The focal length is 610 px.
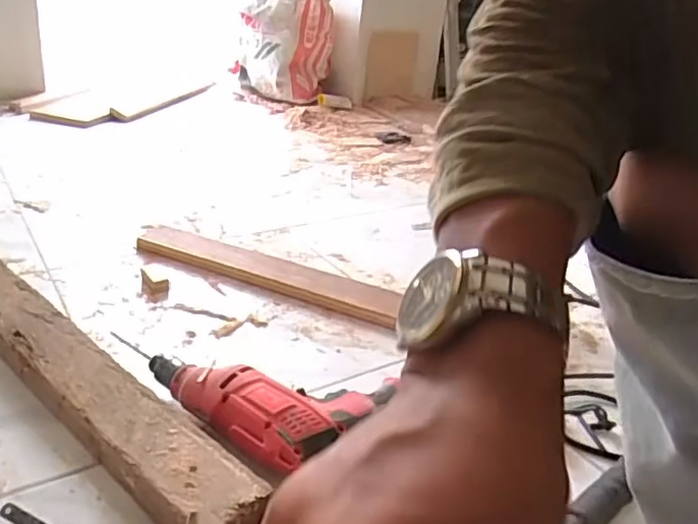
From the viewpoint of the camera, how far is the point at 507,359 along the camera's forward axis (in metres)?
0.215

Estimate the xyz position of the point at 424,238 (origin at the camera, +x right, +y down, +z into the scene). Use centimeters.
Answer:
(13.3, -4.5, 111.9)

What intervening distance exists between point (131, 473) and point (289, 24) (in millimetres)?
1429

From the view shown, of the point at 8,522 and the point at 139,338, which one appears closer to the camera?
the point at 8,522

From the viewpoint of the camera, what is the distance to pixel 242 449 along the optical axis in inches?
22.34

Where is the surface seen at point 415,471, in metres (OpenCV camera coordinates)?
(0.019, 0.061, 0.186)

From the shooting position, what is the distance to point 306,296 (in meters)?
0.862

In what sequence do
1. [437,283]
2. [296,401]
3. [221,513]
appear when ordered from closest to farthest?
[437,283] → [221,513] → [296,401]

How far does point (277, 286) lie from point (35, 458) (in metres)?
0.398

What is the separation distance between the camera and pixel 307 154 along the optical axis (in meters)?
1.448

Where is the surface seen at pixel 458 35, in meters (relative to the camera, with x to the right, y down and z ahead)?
(0.353, -0.747, 1.998)

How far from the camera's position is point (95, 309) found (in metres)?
0.788

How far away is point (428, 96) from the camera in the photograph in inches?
79.04

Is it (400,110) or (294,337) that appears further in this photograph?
(400,110)

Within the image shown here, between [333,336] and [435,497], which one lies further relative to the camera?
[333,336]

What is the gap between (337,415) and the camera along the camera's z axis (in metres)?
0.604

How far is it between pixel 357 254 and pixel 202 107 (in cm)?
93.6

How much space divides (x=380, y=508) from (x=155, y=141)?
4.984 feet

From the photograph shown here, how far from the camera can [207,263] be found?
90.8 cm

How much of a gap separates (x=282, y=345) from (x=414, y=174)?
0.726 metres

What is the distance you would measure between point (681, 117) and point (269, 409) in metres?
0.426

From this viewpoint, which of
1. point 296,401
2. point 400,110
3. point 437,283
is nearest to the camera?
point 437,283

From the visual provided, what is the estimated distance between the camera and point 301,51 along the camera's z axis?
170.4 centimetres
